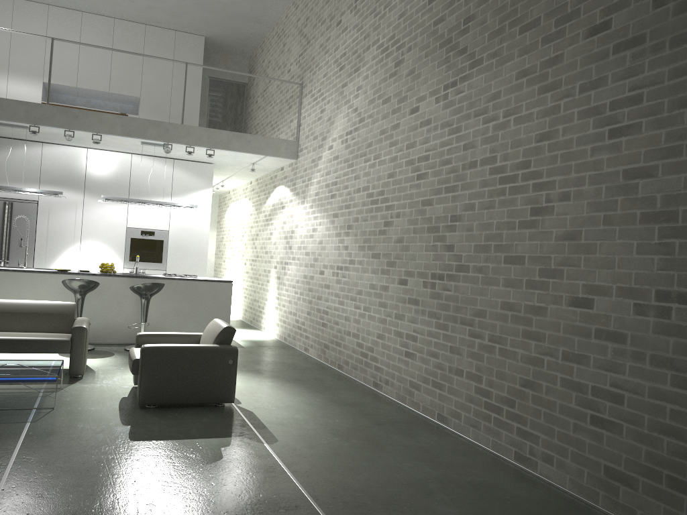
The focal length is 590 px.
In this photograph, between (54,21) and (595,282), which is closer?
(595,282)

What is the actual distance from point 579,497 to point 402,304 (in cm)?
270

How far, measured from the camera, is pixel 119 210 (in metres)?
10.1

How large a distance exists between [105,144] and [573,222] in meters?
7.93

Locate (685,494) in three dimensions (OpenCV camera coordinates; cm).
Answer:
(174, 121, 303)

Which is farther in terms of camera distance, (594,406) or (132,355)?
(132,355)

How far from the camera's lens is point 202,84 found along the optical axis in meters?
13.5

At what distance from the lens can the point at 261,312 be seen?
1121 centimetres

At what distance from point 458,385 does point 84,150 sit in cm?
776

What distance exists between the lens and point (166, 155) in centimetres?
1019

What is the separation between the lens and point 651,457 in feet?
10.6

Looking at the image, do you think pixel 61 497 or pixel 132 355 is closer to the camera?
pixel 61 497

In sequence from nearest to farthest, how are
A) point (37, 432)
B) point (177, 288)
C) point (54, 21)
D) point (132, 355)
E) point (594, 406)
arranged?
point (594, 406), point (37, 432), point (132, 355), point (177, 288), point (54, 21)

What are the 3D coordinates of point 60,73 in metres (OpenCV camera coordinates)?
(-5.56, -3.61, 11.67)

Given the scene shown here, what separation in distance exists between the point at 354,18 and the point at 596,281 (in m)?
5.45

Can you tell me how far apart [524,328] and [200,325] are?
18.7 feet

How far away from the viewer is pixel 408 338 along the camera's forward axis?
585cm

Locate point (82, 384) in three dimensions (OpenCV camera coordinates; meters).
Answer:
(-2.55, 1.24, 5.81)

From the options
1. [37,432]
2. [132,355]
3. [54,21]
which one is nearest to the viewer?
[37,432]

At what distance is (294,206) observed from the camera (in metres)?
9.74

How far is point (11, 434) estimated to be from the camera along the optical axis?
4166 millimetres

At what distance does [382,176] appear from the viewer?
6666 millimetres

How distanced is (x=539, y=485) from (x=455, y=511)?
81cm
